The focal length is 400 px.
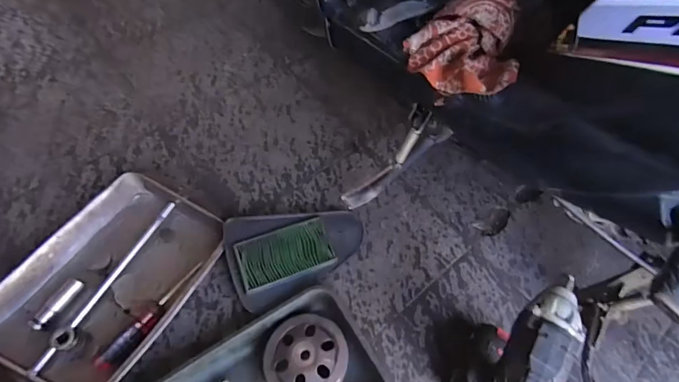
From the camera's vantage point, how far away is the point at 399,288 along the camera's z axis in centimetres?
66.2

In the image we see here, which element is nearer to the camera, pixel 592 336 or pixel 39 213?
pixel 592 336

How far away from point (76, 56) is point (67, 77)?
75mm

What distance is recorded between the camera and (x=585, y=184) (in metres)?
0.356

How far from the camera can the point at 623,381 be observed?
576 mm

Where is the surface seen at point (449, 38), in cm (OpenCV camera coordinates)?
(14.0, -19.2, 47.6)

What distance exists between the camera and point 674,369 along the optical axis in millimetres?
580

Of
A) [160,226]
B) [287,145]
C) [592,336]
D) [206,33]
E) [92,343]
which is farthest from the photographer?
[206,33]

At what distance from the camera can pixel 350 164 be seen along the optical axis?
79.2 cm

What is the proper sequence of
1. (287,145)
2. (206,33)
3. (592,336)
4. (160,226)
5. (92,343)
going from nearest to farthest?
(592,336), (92,343), (160,226), (287,145), (206,33)

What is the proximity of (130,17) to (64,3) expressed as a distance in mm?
183

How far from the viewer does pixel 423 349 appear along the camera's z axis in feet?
2.005

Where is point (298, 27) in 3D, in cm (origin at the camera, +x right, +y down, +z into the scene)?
(-9.9, -41.6, 99.6)

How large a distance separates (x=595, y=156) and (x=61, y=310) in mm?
749

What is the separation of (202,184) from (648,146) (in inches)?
27.40

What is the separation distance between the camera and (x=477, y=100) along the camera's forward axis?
436 mm

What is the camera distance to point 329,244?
26.64 inches

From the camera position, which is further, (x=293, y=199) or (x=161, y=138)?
(x=161, y=138)

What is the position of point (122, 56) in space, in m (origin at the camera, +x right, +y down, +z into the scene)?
(-0.497, -0.314, 0.955)

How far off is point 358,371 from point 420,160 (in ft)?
1.309

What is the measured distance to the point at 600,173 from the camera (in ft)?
1.127

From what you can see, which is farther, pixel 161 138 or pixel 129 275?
pixel 161 138

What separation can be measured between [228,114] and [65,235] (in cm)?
35.6
